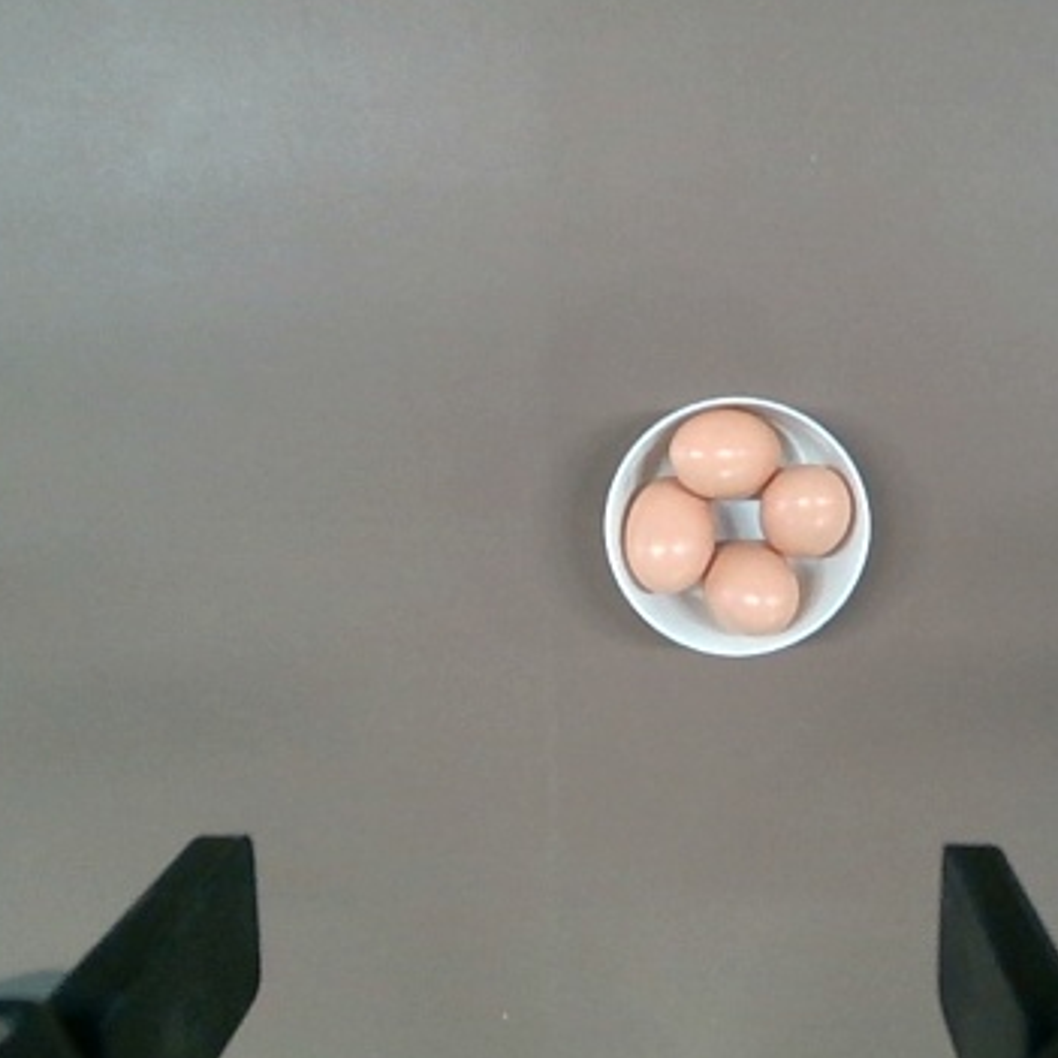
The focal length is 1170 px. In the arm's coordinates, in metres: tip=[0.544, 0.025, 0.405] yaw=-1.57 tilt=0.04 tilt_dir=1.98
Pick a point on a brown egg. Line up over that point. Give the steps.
Brown egg: at (721, 447)
Where the gripper would land: (685, 471)
Gap right in the image ≈ 0.017 m
Gap up in the image ≈ 0.011 m
Image right, in the arm's axes = (cos(yaw), sin(yaw)) = (cos(-1.57), sin(-1.57)) = (0.001, -1.000)
Image up, in the arm's axes = (-sin(yaw), cos(yaw)) = (1.000, 0.001)
Move = gap right × image right + gap up × image up = 0.017 × (0.001, -1.000) + 0.011 × (1.000, 0.001) = (0.011, -0.017) m
New position = tip + move = (0.544, 0.025) + (0.011, -0.017) = (0.555, 0.008) m
Distance to move = √(0.011² + (-0.017)²) = 0.02025 m
Lined up before moving (within 0.02 m)? 0.02025 ≥ 0.02, so no
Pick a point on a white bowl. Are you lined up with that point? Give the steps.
White bowl: at (830, 577)
Where the gripper would land: (685, 471)
Gap right in the image ≈ 0.066 m
Gap up in the image ≈ -0.052 m
Image right, in the arm's axes = (cos(yaw), sin(yaw)) = (cos(-1.57), sin(-1.57)) = (0.001, -1.000)
Image up, in the arm's axes = (-sin(yaw), cos(yaw)) = (1.000, 0.001)
Move = gap right × image right + gap up × image up = 0.066 × (0.001, -1.000) + (-0.052) × (1.000, 0.001) = (-0.052, -0.066) m
New position = tip + move = (0.544, 0.025) + (-0.052, -0.066) = (0.492, -0.041) m
Distance to move = √((-0.052)² + (-0.066)²) = 0.084 m
Lined up (within 0.02 m)? 0.084 ≥ 0.02, so no
